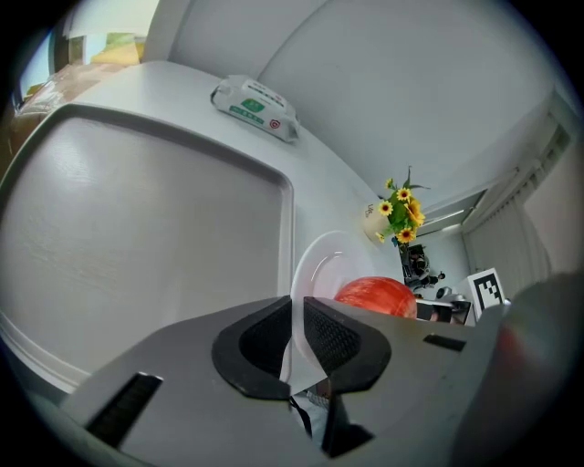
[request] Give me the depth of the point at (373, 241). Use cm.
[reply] 39.8
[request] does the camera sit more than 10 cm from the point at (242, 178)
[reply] yes
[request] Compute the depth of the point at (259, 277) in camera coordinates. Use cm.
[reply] 13.8
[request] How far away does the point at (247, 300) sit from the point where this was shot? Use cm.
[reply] 12.3
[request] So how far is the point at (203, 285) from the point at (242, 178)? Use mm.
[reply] 126
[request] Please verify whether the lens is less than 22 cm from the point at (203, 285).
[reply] yes
